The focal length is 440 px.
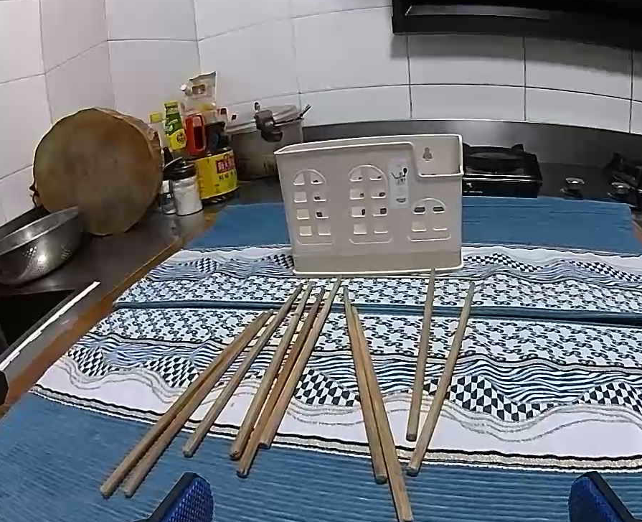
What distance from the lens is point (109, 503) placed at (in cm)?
24.0

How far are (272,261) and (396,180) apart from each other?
20.0 cm

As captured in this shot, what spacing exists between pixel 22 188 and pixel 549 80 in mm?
1448

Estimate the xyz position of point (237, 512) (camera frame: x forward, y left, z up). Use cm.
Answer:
(22.5, 5.3, -14.2)

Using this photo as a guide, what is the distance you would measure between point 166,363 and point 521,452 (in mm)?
308

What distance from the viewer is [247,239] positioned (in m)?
0.664

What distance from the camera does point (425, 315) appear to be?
38.5 cm

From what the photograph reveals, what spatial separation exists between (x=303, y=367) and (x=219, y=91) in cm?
124.9

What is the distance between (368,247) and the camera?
1.559 feet

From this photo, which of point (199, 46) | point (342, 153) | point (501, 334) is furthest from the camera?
point (199, 46)

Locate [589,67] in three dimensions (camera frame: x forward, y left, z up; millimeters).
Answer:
(1021, -729, 608)

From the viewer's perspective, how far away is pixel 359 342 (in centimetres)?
35.7

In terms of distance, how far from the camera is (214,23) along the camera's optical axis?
1.271 m

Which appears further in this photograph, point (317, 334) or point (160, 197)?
point (160, 197)

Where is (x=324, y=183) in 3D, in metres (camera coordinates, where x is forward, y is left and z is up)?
(0.460, -0.002, 0.081)

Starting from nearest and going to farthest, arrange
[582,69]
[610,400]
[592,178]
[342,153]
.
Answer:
[610,400] → [342,153] → [592,178] → [582,69]

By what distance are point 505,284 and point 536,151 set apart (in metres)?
0.916

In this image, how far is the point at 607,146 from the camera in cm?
106.6

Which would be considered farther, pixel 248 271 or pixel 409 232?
pixel 248 271

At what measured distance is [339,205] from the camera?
1.528ft

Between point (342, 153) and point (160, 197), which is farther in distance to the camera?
point (160, 197)

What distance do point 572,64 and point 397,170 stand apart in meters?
0.996

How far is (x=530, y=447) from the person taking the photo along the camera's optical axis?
0.231 m
